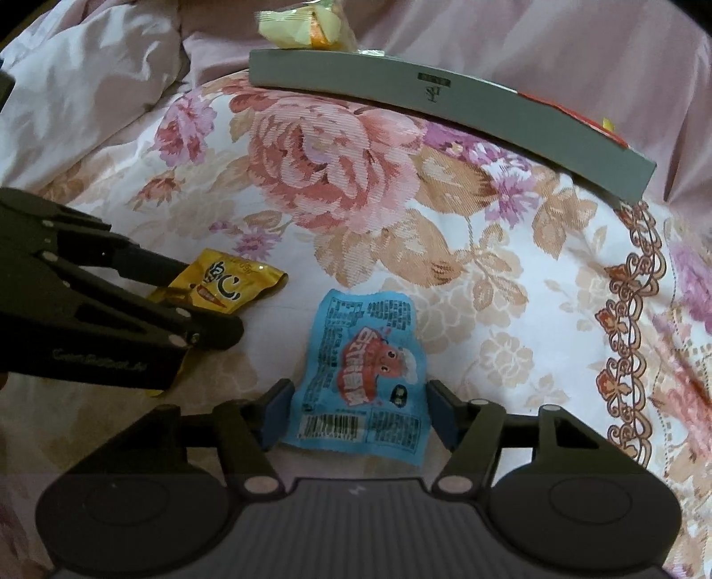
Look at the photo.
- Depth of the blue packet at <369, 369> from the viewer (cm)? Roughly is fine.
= 14
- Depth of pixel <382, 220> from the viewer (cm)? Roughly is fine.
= 22
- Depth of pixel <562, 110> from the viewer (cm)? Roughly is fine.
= 15
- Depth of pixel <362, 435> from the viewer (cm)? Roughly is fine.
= 12
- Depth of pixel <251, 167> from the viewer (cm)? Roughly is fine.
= 25
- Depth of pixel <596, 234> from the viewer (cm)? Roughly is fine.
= 18
